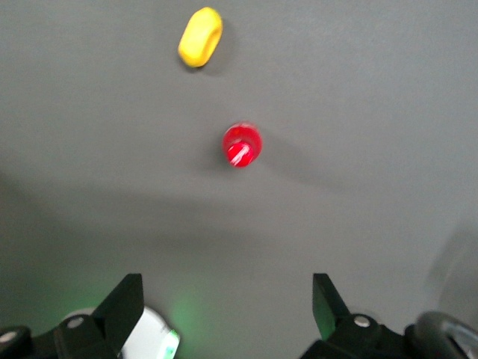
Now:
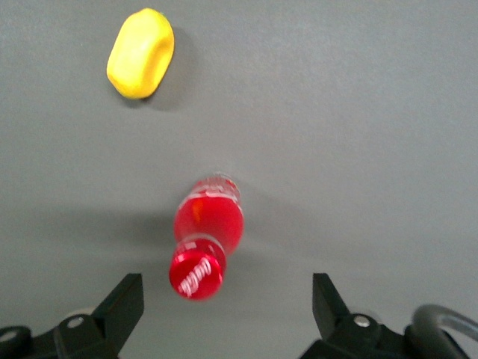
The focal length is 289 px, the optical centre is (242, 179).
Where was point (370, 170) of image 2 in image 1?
[350, 124]
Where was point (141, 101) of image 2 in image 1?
[197, 69]
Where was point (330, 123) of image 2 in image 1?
[324, 89]
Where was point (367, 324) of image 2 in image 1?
on the gripper
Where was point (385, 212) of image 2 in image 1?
[359, 155]
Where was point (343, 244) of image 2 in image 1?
[328, 176]
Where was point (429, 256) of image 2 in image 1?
[389, 189]
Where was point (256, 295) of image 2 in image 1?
[266, 207]
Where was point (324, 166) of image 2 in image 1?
[318, 120]
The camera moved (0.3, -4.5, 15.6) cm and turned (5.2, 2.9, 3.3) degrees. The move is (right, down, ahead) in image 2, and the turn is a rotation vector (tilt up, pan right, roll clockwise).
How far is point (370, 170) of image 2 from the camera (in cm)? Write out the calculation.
In image 1: (350, 124)
Lens distortion: small
With the camera's turn undone = (350, 124) rotated by (-5.2, -2.9, -3.3) degrees = (330, 146)
Parallax in x = 330 − 370 = -40 px
Pixels from centre = 330 − 242 = 88 px
Depth = (focal length × move right − pixels from centre × move ahead) ÷ parallax = (289 × 0.3 − 88 × 15.6) ÷ (-40) = (86.7 − 1372.8) ÷ (-40) = -1286.1 ÷ (-40) = 32.2 cm
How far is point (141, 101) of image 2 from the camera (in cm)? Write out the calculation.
In image 1: (197, 69)
Lens distortion: small
With the camera's turn undone = (197, 69) rotated by (-5.2, -2.9, -3.3) degrees = (178, 100)
Parallax in x = 178 − 141 = 37 px
Pixels from centre = 178 − 242 = -64 px
Depth = (focal length × move right − pixels from centre × move ahead) ÷ parallax = (289 × 0.3 − (-64) × 15.6) ÷ 37 = (86.7 − (-998.4)) ÷ 37 = 1085.1 ÷ 37 = 29.3 cm
